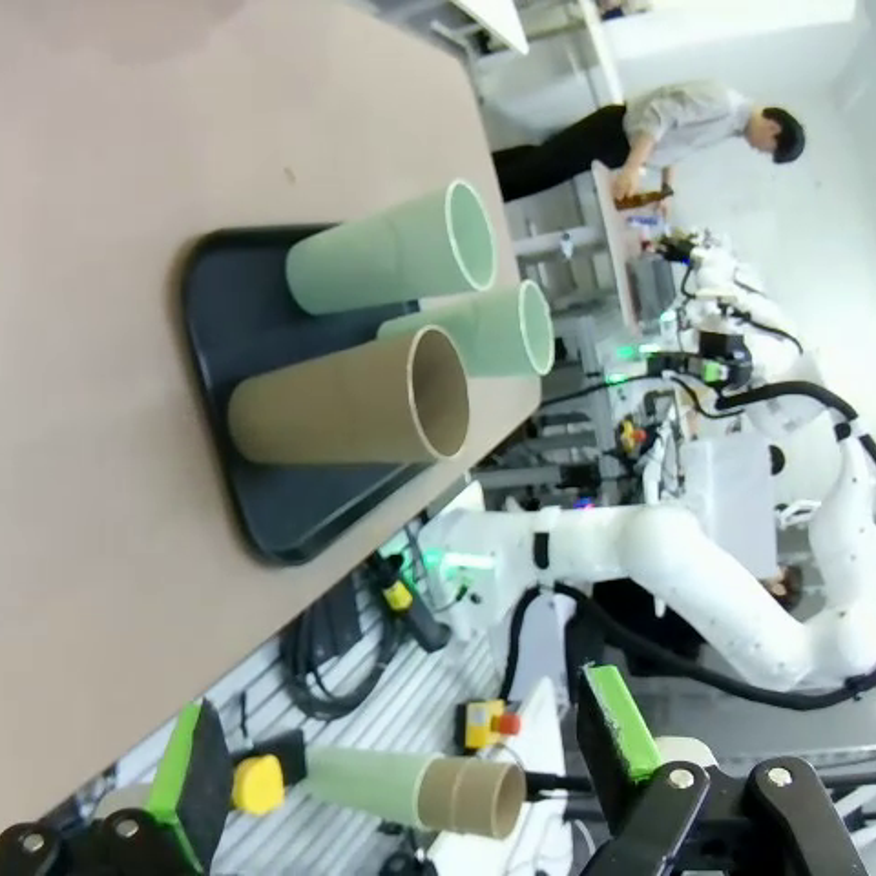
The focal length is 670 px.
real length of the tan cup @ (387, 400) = 168 millimetres
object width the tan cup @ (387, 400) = 71 millimetres
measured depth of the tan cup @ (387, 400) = 389 millimetres
